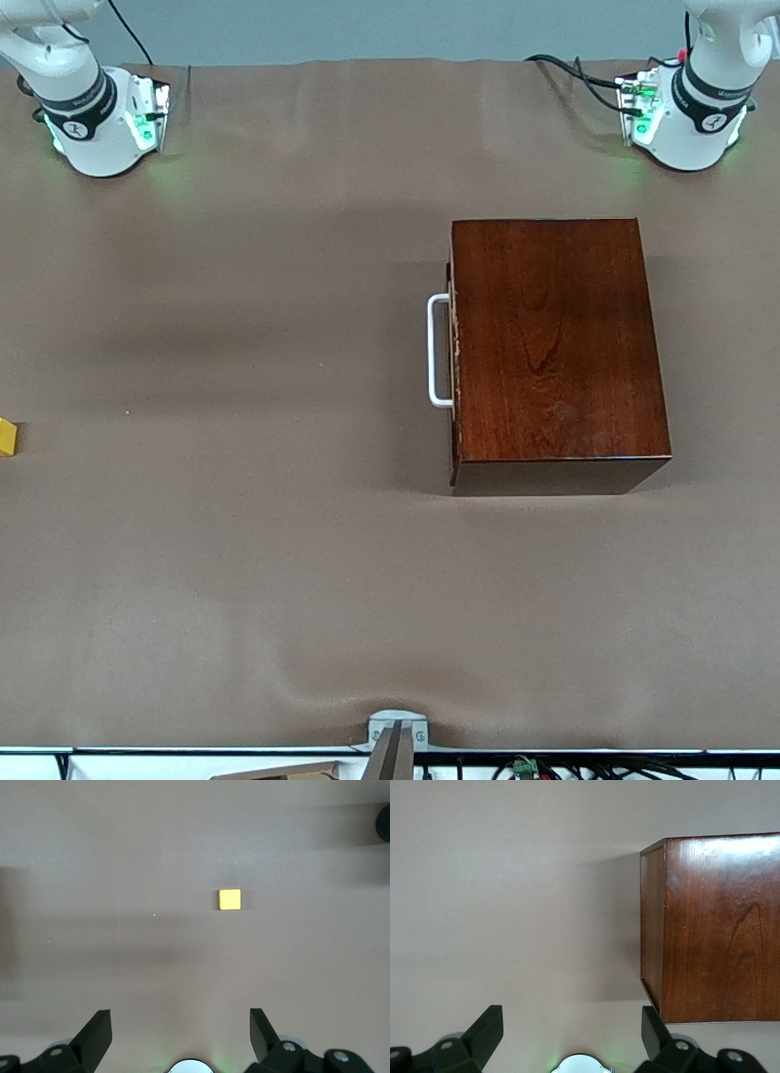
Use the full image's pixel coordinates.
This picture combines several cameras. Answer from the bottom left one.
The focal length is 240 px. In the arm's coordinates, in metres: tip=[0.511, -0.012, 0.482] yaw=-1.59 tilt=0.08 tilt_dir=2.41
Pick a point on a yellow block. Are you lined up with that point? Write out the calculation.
Yellow block: at (229, 899)
Where the gripper would land: (200, 917)
Offset right in the picture ~ 0.073 m
Offset up in the picture ~ 0.050 m
Picture right, in the arm's axes = (cos(yaw), sin(yaw)) = (cos(-1.59), sin(-1.59)) = (-0.019, -1.000)
Picture up, in the arm's axes = (-sin(yaw), cos(yaw)) = (1.000, -0.019)
Move = offset right * picture right + offset up * picture up = 0.073 * (-0.019, -1.000) + 0.050 * (1.000, -0.019) = (0.049, -0.074) m
New position = tip + move = (0.511, -0.012) + (0.049, -0.074) = (0.560, -0.086) m
Distance to move = sqrt(0.049**2 + (-0.074)**2) = 0.089 m
Lined up (within 0.02 m)? 0.089 >= 0.02, so no
